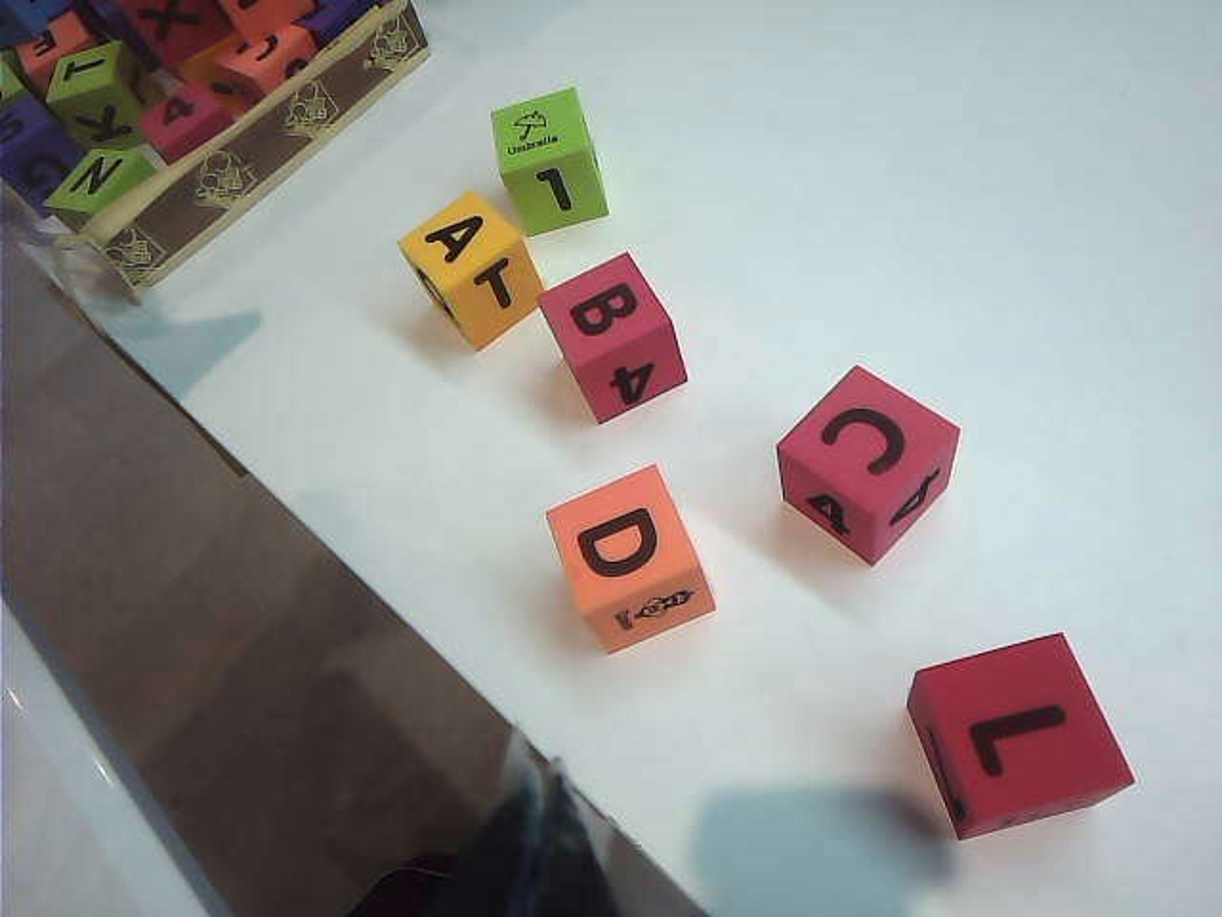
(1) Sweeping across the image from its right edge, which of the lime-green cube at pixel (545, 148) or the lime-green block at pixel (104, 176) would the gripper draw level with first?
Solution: The lime-green cube
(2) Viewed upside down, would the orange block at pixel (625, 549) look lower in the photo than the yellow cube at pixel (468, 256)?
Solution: No
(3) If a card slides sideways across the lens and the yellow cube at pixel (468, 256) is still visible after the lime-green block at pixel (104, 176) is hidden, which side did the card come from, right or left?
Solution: Left
